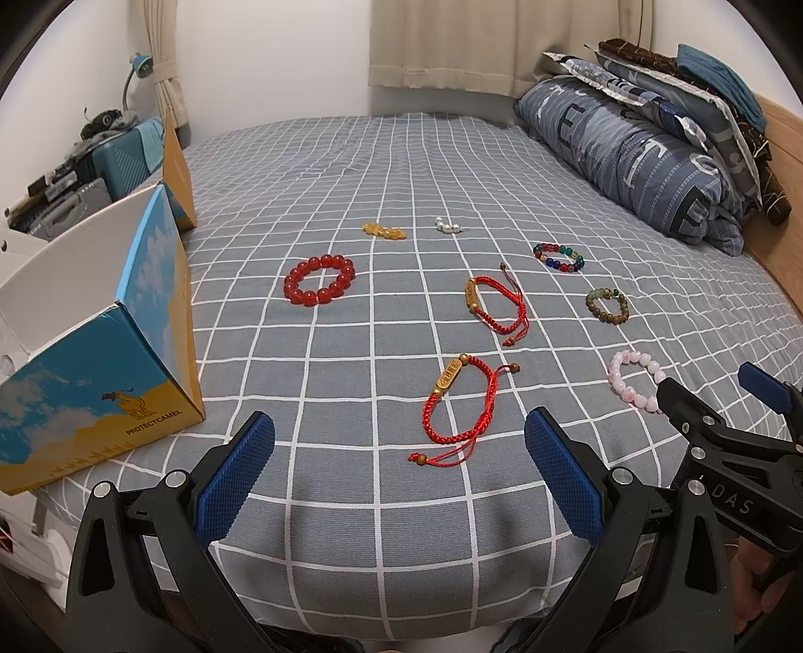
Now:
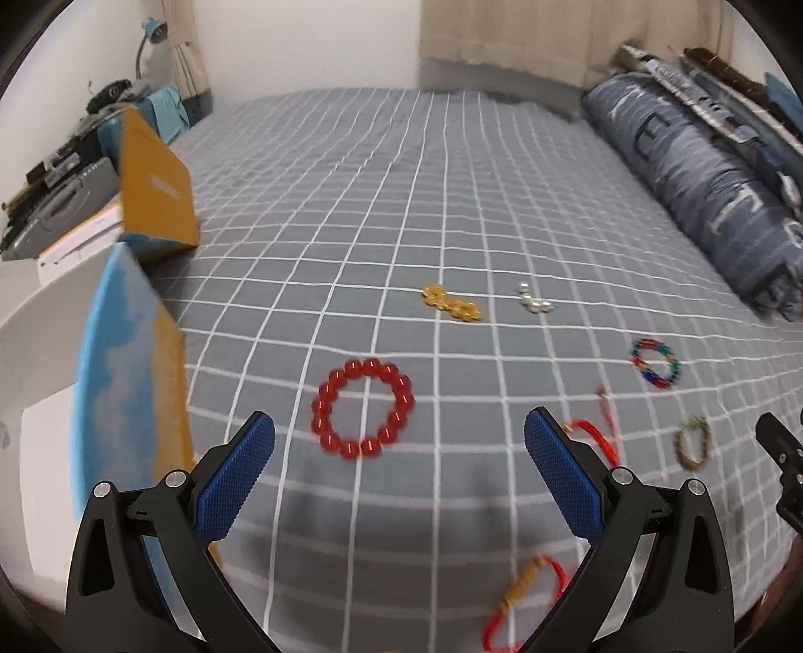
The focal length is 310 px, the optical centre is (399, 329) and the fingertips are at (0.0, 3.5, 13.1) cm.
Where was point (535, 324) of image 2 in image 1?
[447, 239]
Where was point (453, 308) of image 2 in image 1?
[385, 232]
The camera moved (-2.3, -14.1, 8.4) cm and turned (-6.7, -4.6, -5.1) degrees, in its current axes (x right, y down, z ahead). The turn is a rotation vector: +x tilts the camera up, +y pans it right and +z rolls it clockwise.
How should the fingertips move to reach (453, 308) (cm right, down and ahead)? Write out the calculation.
In image 1: (385, 232)
Lens distortion: small
With the camera's turn undone = (385, 232) rotated by (6.7, 4.6, 5.1) degrees = (421, 191)
Shift in y = 191 - 308 = -117 px
Pixels from centre = 191 - 329 = -138 px
Depth = (focal length * move down - pixels from centre * move ahead) / shift = (310 * (-14.1) - (-138) * 8.4) / (-117) = (-4371 - (-1159.2)) / (-117) = -3211.8 / (-117) = 27.5 cm
Right of the camera = (x - centre x) * depth / focal length = (453 - 399) * 27.5 / 310 = 4.8 cm
Down from the camera = (y - centre y) * depth / focal length = (308 - 329) * 27.5 / 310 = -1.9 cm
Offset = (right, down, depth) - fingertips = (4.8, -1.9, 27.5) - (0.0, 3.5, 13.1) = (4.8, -5.4, 14.4) cm
Between the fingers? no
